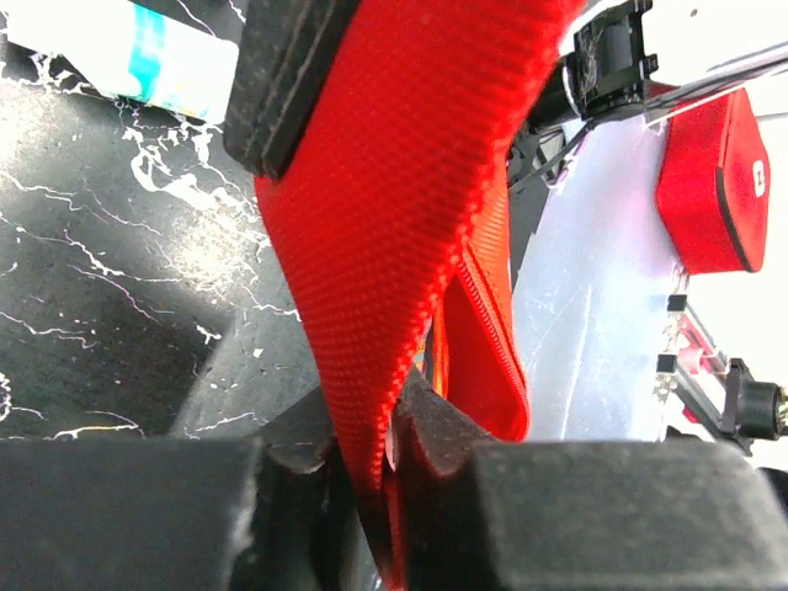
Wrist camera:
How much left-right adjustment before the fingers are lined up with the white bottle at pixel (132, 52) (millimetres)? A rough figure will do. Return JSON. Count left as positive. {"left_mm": 119}
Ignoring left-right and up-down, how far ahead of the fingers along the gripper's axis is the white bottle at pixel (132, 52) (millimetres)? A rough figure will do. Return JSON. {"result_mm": 153}
